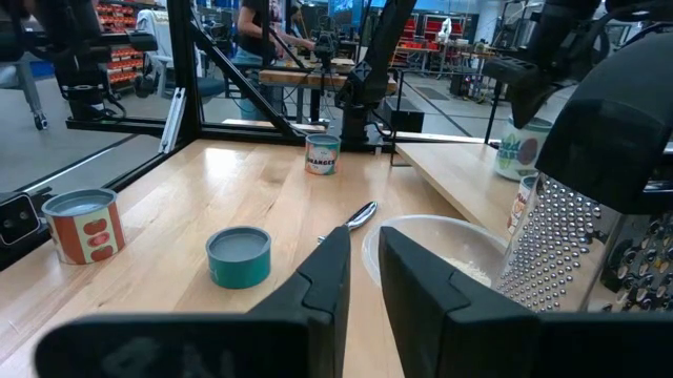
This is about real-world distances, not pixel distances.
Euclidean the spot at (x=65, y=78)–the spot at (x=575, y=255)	93.5 cm
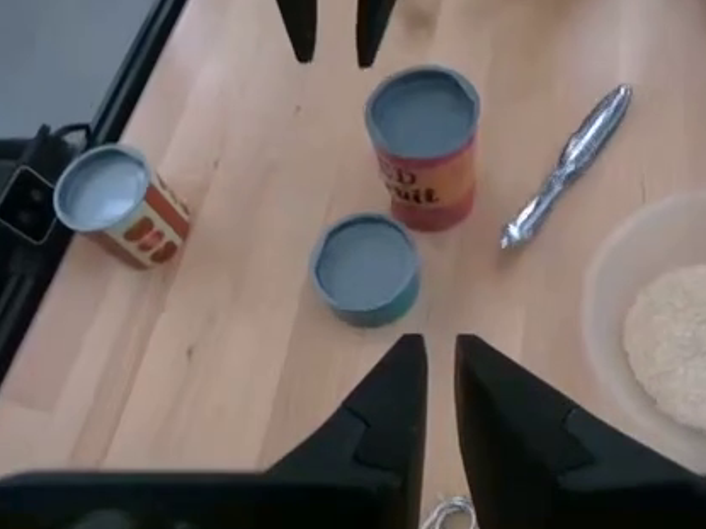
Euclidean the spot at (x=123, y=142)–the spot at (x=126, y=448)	24.1 cm
